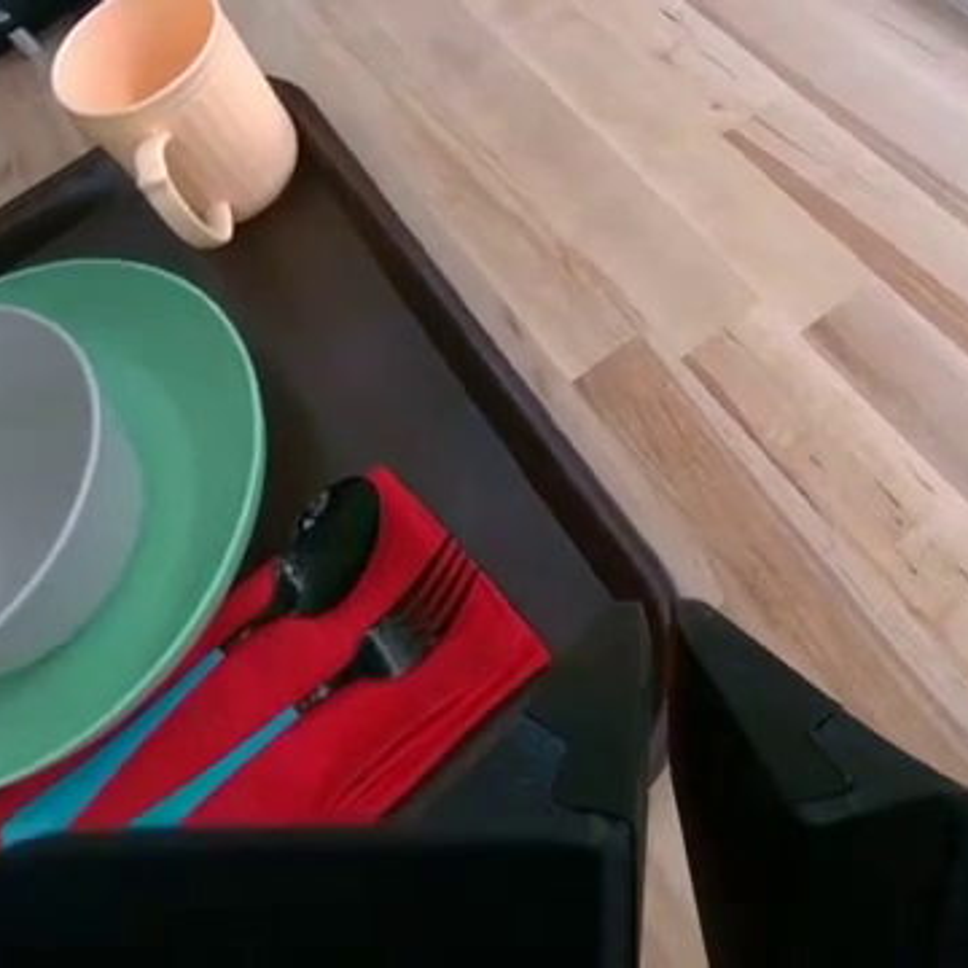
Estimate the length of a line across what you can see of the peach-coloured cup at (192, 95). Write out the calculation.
Real size: about 7.7 cm
Edges: (121, 159), (245, 49)
Apparent size = sqrt((245 - 121)^2 + (159 - 49)^2) = 166 px
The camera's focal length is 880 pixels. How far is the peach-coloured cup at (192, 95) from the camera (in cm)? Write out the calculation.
Distance from the camera = focal length * real size / apparent size = 880 * 7.7 / 166 = 40.8 cm
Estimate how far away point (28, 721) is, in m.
0.349
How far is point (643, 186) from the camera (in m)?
0.420
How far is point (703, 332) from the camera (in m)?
0.379
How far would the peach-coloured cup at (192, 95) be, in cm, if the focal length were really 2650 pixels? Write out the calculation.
Distance from the camera = focal length * real size / apparent size = 2650 * 7.7 / 166 = 122.9 cm
